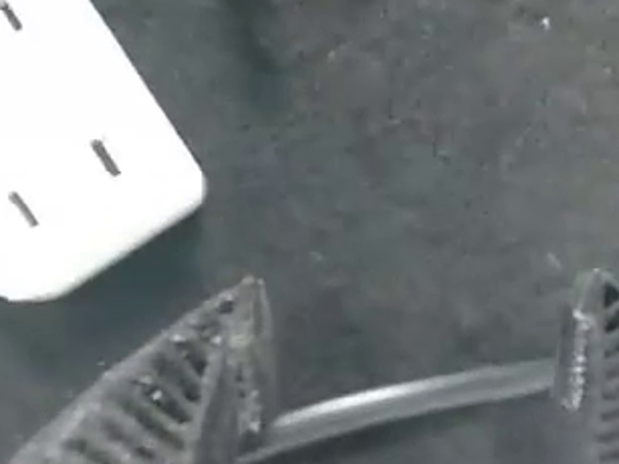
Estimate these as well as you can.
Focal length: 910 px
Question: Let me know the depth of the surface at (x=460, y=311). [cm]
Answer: ~14.1 cm

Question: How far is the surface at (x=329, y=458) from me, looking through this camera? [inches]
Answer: ~5.5 in

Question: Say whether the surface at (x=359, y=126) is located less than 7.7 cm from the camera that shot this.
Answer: No

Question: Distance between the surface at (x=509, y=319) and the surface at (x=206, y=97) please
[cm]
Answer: ~5.7 cm

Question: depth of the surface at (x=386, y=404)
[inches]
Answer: ~5.5 in

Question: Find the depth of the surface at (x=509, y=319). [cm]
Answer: ~14.1 cm

